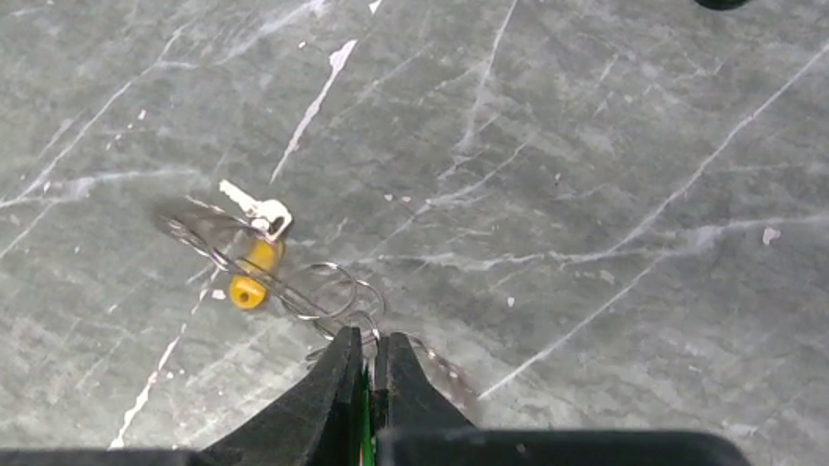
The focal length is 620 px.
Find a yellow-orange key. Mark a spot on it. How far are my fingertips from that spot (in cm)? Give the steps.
Where the fingertips would meet: pixel (387, 336), depth ≈ 14.9 cm
Yellow-orange key: pixel (247, 293), depth ≈ 37.4 cm
Ahead = object depth - fingertip depth = 37.4 - 14.9 = 22.5 cm
Right of the fingertips ≈ -8.9 cm
Down from the fingertips ≈ 0.0 cm
Distance = sqrt(ahead^2 + right^2 + down^2) = sqrt(22.5^2 + (-8.9)^2 + 0.0^2) = 24.2 cm
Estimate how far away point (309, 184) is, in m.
0.377
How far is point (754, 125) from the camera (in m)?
0.331
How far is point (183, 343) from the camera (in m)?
0.387
